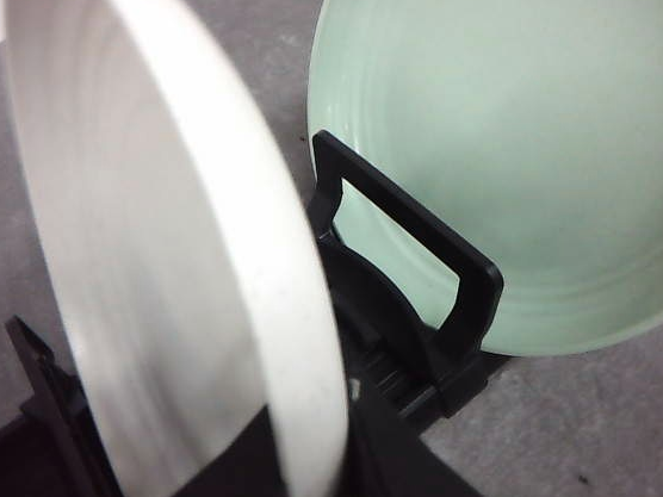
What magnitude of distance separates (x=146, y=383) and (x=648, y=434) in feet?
0.67

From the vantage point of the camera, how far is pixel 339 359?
0.277ft

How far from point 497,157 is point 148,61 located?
20.4 cm

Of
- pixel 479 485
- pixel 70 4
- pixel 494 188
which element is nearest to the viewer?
pixel 70 4

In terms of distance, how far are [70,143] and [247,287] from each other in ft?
0.47

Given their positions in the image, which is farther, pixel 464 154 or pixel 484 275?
pixel 464 154

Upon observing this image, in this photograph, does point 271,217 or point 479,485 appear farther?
point 479,485

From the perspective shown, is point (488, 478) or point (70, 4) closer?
point (70, 4)

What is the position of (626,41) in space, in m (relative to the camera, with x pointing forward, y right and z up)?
(0.206, 0.111, 0.078)

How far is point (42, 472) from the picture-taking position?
0.753ft

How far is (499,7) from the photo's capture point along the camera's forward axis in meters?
0.24

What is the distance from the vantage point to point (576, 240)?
0.745 ft

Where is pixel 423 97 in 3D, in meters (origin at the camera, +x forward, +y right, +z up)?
(0.272, 0.046, 0.076)

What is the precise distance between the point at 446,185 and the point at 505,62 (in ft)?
0.20

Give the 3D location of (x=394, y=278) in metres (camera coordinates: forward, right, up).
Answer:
(0.272, 0.031, -0.015)

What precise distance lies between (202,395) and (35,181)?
110 millimetres

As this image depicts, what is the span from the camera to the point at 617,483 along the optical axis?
21.4cm

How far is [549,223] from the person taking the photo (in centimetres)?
23.5

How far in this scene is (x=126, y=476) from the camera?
0.657 feet

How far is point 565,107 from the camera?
22.5 cm

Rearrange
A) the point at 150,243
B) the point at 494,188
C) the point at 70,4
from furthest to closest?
the point at 494,188, the point at 150,243, the point at 70,4

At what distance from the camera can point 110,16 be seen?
5.19 inches

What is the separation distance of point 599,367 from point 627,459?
4.0 cm
